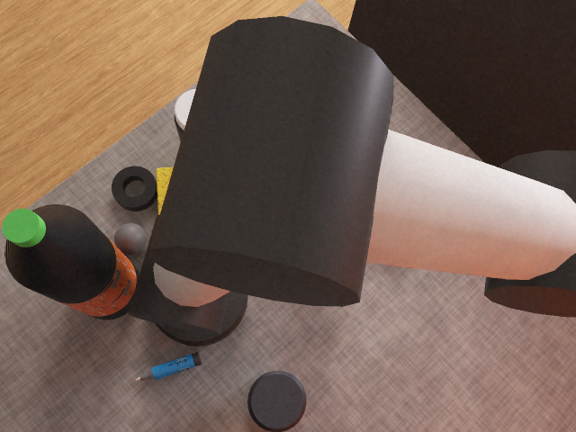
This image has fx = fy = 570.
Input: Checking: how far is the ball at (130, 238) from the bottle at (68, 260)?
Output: Around 22.8 cm.
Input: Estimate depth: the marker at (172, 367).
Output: It's 73.8 cm away.
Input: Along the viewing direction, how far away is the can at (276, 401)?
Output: About 63.4 cm from the camera.
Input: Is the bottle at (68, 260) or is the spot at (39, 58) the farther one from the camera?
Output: The farther one is the spot at (39, 58).
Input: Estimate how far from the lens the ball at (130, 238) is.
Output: Its depth is about 75.8 cm.
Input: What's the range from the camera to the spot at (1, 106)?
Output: Close to 177.2 cm.
